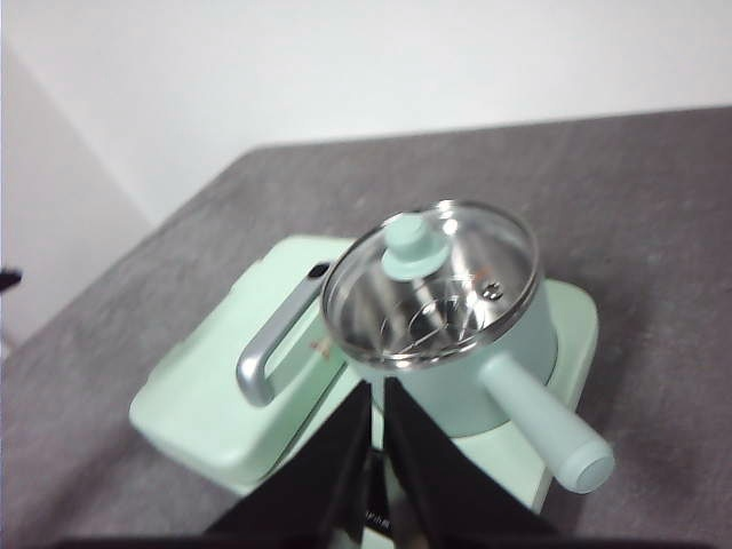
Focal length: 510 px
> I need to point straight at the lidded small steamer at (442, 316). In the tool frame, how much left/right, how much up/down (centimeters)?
right: 4.6 and down: 8.4
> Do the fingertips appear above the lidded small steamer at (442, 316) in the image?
no
